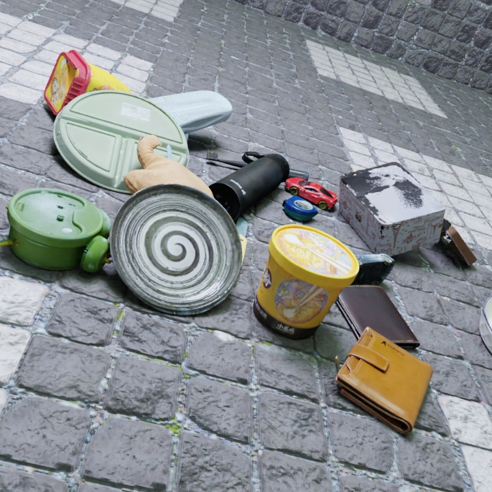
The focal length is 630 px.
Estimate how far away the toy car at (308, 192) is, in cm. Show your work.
Edge pixels: (286, 179), (335, 204)
Real size parallel to the image plane ≈ 10.6 cm
Apparent size = sqrt((335 - 286)^2 + (204 - 179)^2) = 55 px
Depth = focal length * real size / apparent size = 630 * 10.6 / 55 = 121.4 cm
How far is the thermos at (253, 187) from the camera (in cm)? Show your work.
Edge pixels: (221, 205), (281, 155)
Real size parallel to the image plane ≈ 13.7 cm
Apparent size = sqrt((281 - 221)^2 + (205 - 155)^2) = 78 px
Depth = focal length * real size / apparent size = 630 * 13.7 / 78 = 110.7 cm
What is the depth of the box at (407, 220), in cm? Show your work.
Edge pixels: (368, 168), (468, 266)
Real size parallel to the image plane ≈ 26.1 cm
Apparent size = sqrt((468 - 368)^2 + (266 - 168)^2) = 140 px
Depth = focal length * real size / apparent size = 630 * 26.1 / 140 = 117.5 cm
